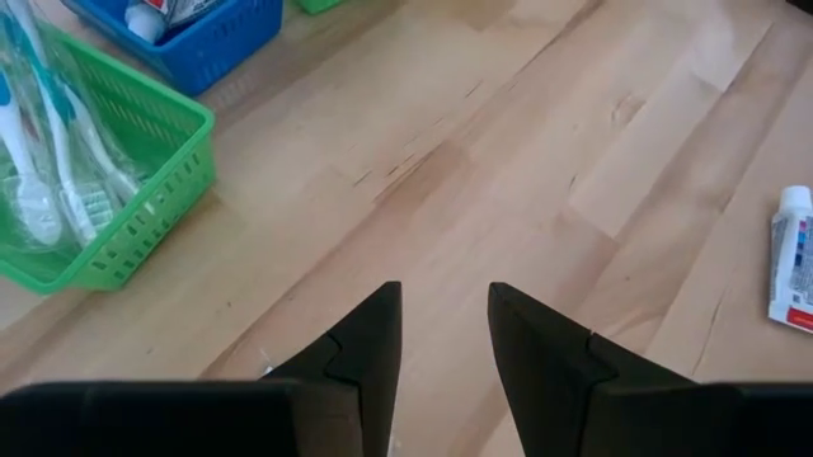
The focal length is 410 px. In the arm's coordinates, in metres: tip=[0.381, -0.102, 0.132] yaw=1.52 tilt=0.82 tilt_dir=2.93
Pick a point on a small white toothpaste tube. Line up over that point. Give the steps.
Small white toothpaste tube: pixel (792, 224)
Where the gripper would land: (387, 371)
Offset right in the image ≈ 0.273 m
Offset up in the image ≈ 0.098 m
Image right, in the arm's axes = (cos(yaw), sin(yaw)) = (cos(1.52), sin(1.52)) = (0.051, 0.999)
Image up, in the arm's axes = (-sin(yaw), cos(yaw)) = (-0.999, 0.051)
Move = offset right · image right + offset up · image up = 0.273 · (0.051, 0.999) + 0.098 · (-0.999, 0.051) = (-0.084, 0.278) m
Goal = tip + move = (0.381, -0.102) + (-0.084, 0.278) = (0.297, 0.176) m
Distance to move = √((-0.084)² + 0.278²) = 0.290 m
Lined up to begin with (within 0.02 m)? 0.290 ≥ 0.02, so no
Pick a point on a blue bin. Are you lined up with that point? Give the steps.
Blue bin: pixel (193, 57)
Where the gripper would land: (387, 371)
Offset right in the image ≈ -0.130 m
Offset up in the image ≈ 0.177 m
Image right, in the arm's axes = (cos(yaw), sin(yaw)) = (cos(1.52), sin(1.52)) = (0.051, 0.999)
Image up, in the arm's axes = (-sin(yaw), cos(yaw)) = (-0.999, 0.051)
Move = offset right · image right + offset up · image up = -0.130 · (0.051, 0.999) + 0.177 · (-0.999, 0.051) = (-0.183, -0.121) m
Goal = tip + move = (0.381, -0.102) + (-0.183, -0.121) = (0.198, -0.223) m
Distance to move = √((-0.183)² + (-0.121)²) = 0.219 m
Lined up (within 0.02 m)? 0.219 ≥ 0.02, so no
